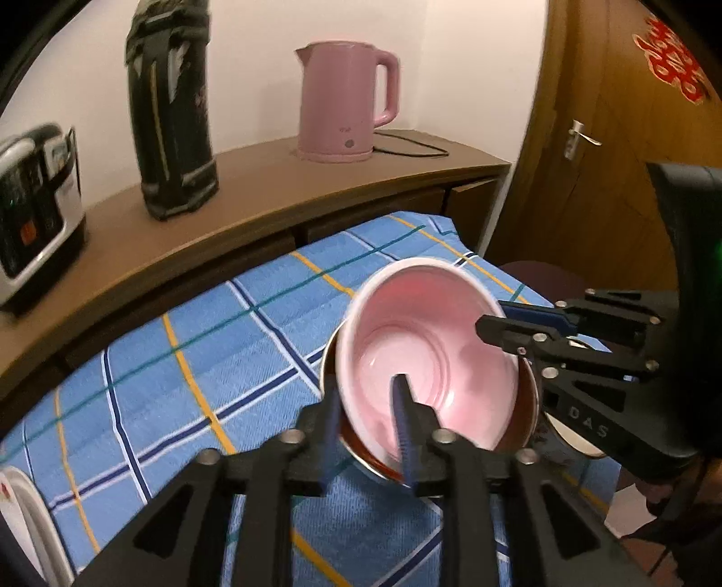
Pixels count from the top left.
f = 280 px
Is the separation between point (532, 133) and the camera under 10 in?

Nope

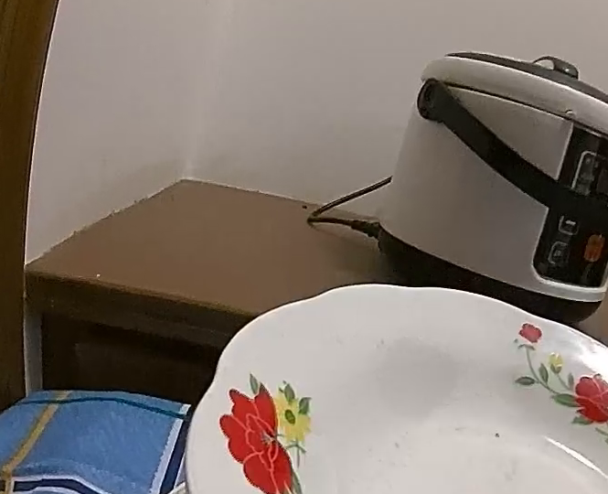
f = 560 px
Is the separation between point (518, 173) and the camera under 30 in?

Yep

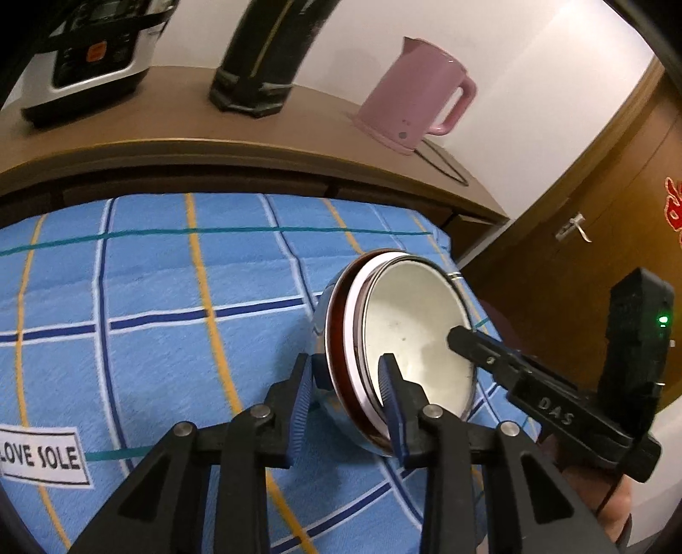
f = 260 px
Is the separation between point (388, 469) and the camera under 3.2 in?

Nope

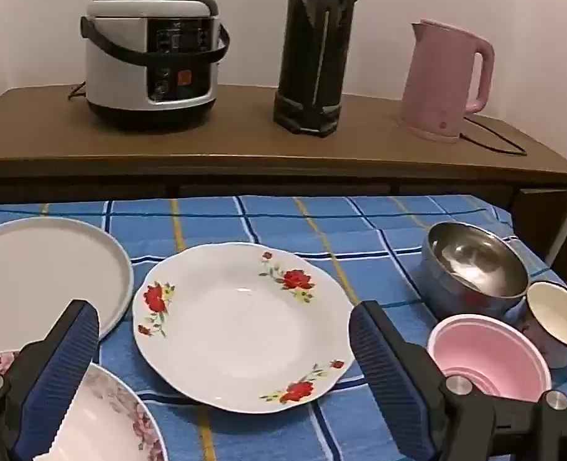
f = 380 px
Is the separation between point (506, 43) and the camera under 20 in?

Nope

